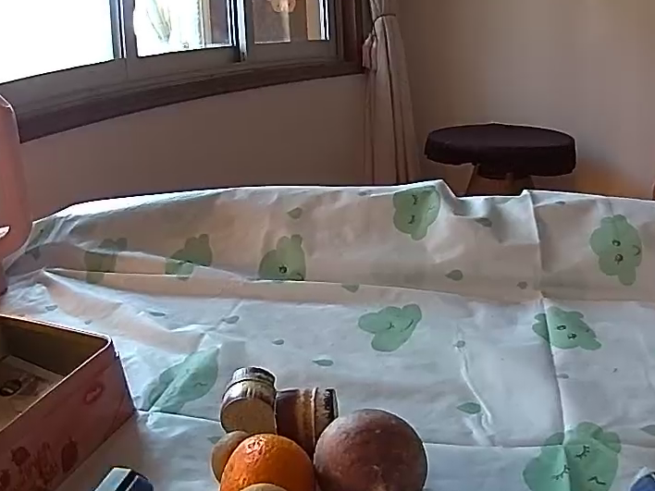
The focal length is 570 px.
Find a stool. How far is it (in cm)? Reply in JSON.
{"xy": [500, 151], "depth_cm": 199.8}
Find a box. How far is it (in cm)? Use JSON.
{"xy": [6, 488], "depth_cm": 22.2}
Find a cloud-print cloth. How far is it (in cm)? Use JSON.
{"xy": [570, 396], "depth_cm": 31.4}
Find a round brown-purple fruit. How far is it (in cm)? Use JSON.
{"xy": [371, 460], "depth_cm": 22.6}
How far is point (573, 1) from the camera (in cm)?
211.1
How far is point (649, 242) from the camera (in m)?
0.441
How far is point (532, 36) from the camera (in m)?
2.256
